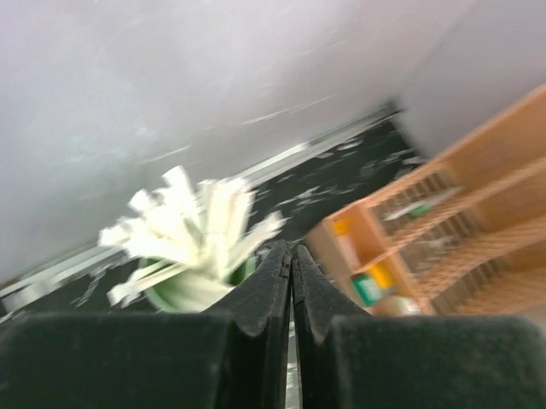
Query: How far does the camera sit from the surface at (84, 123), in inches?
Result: Maybe 11.5 inches.
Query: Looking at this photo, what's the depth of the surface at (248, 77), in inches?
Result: Looks like 14.2 inches.
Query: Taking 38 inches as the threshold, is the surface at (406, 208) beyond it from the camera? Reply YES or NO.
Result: NO.
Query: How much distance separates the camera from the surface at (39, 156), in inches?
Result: It's 11.8 inches away.
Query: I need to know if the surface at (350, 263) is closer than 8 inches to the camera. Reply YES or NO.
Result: NO.
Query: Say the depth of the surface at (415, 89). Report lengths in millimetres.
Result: It's 668 millimetres away.
